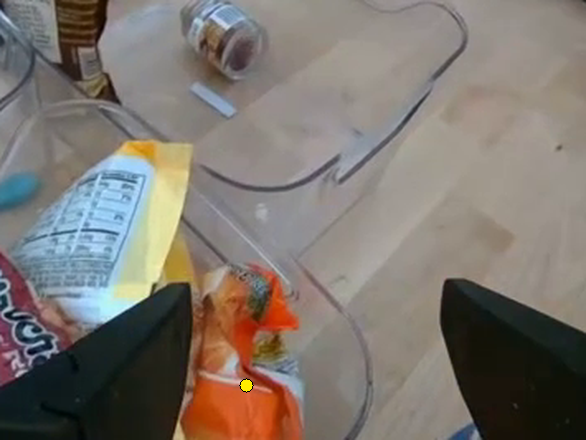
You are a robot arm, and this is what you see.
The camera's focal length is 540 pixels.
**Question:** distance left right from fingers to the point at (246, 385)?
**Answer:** left 1.6 centimeters

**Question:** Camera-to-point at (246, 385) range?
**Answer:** 16.8 centimeters

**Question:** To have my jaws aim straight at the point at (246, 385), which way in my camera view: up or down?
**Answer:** down

